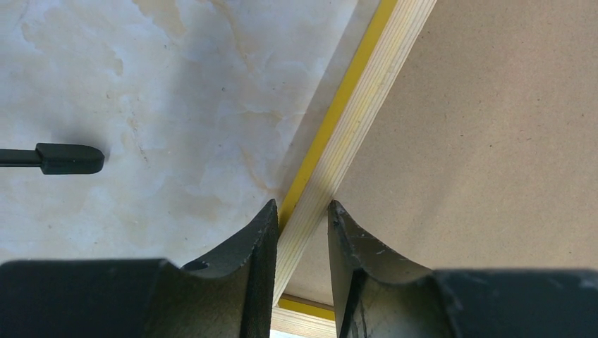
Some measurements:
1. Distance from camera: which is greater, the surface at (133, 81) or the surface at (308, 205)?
The surface at (308, 205)
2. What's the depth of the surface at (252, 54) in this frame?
13 centimetres
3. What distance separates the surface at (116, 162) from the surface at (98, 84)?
3 centimetres
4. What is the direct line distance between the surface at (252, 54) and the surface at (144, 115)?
5 centimetres
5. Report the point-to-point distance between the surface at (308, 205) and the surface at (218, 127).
6 centimetres
